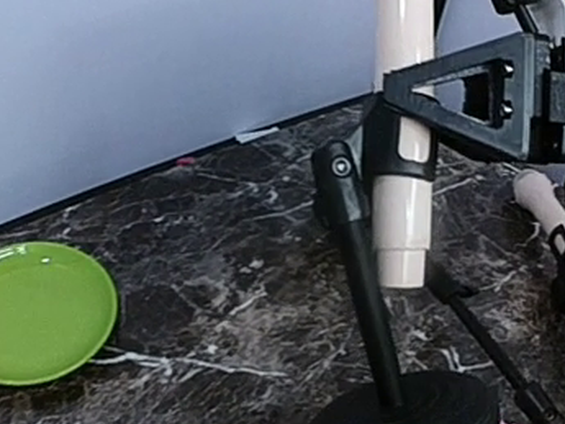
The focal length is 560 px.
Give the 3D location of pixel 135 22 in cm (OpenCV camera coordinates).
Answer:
(-14.8, -18.6, 52.4)

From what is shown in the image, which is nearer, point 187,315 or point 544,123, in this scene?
point 544,123

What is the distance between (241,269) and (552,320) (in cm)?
31.5

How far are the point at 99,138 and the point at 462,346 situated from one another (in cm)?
41.8

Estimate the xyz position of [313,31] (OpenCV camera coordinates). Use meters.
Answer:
(0.039, -0.236, 0.712)

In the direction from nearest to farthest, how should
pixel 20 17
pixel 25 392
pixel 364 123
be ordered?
1. pixel 364 123
2. pixel 25 392
3. pixel 20 17

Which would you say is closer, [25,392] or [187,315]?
[25,392]

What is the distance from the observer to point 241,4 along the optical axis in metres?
0.605

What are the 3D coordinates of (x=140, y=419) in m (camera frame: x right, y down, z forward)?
(-0.105, 0.150, 0.382)

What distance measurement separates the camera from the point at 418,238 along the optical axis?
28.5cm

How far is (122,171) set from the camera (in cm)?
61.8

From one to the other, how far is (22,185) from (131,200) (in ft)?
0.383

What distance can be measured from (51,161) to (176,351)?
0.246 metres

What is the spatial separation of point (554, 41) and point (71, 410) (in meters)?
0.402

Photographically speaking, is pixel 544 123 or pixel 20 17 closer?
pixel 544 123

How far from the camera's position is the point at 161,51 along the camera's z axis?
568 mm

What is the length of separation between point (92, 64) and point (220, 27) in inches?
6.22

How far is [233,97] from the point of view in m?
0.681

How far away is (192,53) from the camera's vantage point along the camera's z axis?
598 mm

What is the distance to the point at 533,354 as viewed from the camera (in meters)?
0.476

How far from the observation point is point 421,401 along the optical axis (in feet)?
0.914

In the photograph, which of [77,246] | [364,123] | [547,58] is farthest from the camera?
[77,246]

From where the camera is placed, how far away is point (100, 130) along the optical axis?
1.859ft
